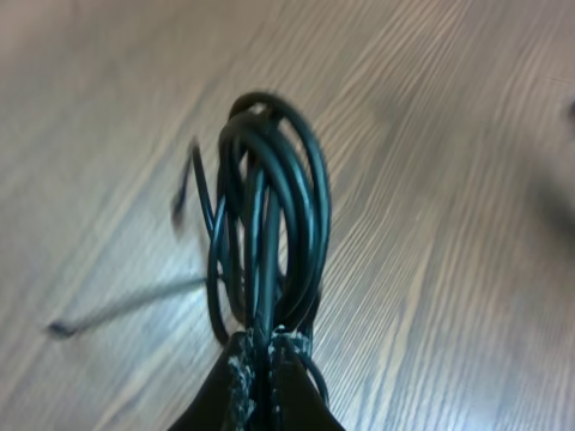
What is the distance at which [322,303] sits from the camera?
350mm

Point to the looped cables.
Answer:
[271, 205]

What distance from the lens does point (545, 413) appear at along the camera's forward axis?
0.346 metres

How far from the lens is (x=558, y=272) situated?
1.315 feet

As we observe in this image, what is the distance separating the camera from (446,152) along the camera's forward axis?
0.433 metres

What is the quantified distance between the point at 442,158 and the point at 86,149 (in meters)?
0.368

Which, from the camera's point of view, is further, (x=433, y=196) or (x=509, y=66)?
(x=509, y=66)

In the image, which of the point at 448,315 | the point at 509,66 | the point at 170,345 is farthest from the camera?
the point at 509,66

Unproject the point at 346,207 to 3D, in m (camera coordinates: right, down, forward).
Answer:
(0.058, -0.008, 0.389)

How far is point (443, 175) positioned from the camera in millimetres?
422

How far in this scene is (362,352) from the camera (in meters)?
0.339

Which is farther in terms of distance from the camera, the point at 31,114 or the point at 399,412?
the point at 31,114

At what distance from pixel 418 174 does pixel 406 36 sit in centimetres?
19.5

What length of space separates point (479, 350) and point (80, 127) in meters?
0.432

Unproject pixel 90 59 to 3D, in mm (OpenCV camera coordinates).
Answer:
(-212, -168, 406)

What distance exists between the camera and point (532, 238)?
0.410 meters

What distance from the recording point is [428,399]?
1.097 feet

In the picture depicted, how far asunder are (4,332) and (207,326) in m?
0.162
